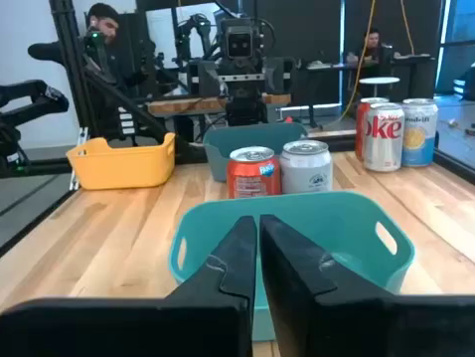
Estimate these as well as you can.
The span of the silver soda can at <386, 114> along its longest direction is 128 millimetres.
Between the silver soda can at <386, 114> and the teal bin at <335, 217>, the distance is 305 millimetres.
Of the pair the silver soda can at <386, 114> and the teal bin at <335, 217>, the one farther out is the silver soda can.
